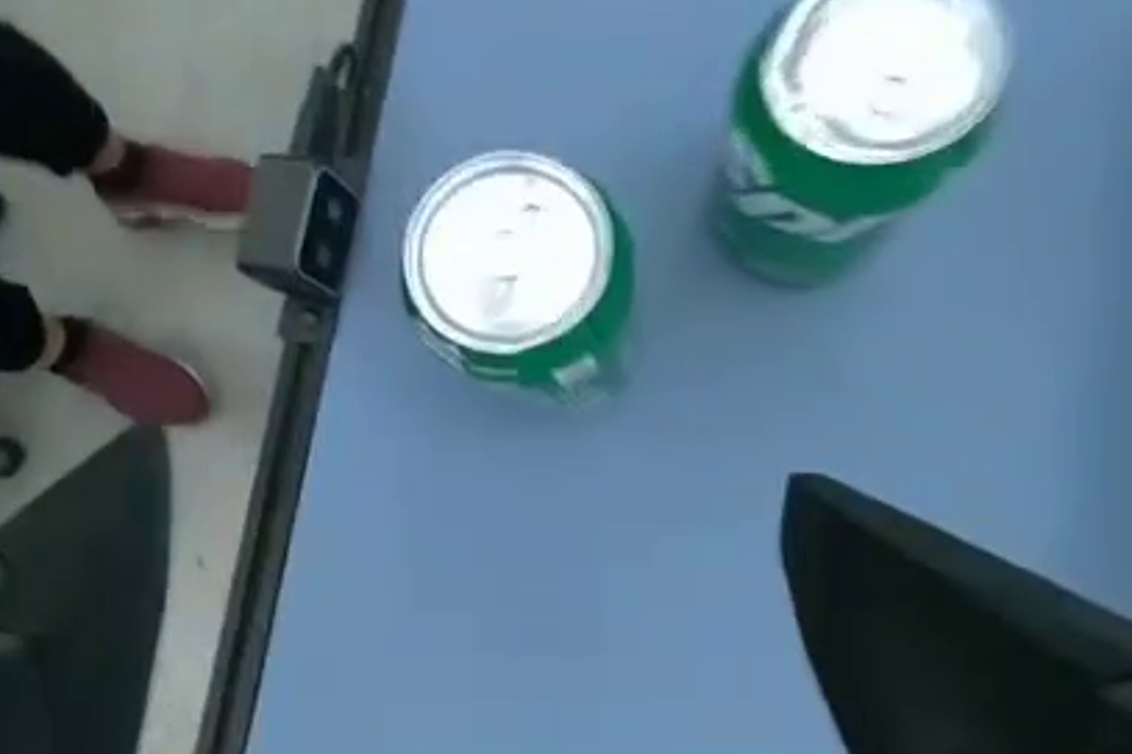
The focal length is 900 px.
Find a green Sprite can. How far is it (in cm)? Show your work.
Position in the image: (869, 79)
Edge pixels: (773, 26), (925, 196)
Size in pixels = √((925 − 773)² + (196 − 26)²) = 228 px
Physical size ≈ 5.7 cm
Depth = focal length × physical size ÷ size in pixels = 900 × 5.7 ÷ 228 = 22.5 cm
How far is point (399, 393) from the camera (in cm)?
34.6
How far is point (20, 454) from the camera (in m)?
1.238
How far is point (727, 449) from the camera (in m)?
0.318
